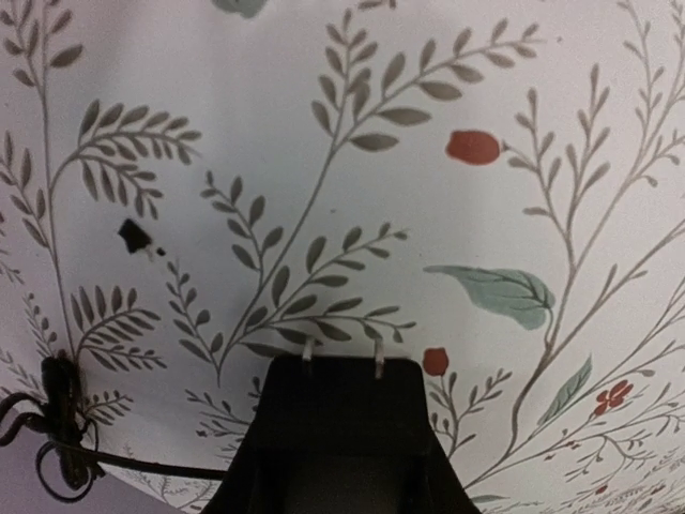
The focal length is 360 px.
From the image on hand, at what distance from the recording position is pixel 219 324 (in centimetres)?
8.1

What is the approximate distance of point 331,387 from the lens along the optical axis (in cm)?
7.4

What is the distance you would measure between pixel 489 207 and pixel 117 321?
9.4 cm

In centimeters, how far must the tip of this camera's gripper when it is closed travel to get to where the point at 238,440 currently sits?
3.7

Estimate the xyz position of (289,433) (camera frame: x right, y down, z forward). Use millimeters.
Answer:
(-10, 35, 64)

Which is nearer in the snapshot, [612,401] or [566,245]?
[566,245]

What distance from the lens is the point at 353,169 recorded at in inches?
2.45

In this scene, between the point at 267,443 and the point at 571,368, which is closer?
the point at 267,443

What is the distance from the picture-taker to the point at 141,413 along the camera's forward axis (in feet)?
0.346

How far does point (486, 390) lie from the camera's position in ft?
0.285

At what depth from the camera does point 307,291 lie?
0.245 ft

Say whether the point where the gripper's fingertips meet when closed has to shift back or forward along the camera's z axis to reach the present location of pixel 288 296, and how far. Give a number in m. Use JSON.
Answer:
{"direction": "back", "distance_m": 0.017}

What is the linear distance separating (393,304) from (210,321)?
0.139 ft

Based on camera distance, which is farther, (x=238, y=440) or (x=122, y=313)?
(x=238, y=440)

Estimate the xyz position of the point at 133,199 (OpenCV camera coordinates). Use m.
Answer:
(-0.043, -0.011, 0.067)

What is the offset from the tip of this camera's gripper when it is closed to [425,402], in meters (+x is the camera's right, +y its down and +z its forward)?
(0.018, -0.021, -0.021)

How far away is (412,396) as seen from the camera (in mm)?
72

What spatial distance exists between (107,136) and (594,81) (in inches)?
3.69

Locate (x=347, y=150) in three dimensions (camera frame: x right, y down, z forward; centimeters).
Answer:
(0.1, -1.7, 6.1)

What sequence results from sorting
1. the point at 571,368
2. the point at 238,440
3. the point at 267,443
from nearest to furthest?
1. the point at 267,443
2. the point at 571,368
3. the point at 238,440

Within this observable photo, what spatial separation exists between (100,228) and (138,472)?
0.435ft

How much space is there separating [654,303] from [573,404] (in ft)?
0.131

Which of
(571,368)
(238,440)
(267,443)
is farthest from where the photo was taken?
(238,440)

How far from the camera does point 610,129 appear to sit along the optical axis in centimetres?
5.4

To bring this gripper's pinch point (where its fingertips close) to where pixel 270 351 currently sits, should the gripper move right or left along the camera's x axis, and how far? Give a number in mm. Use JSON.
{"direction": "left", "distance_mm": 17}

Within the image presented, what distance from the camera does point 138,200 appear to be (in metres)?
0.068

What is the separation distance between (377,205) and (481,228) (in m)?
0.020
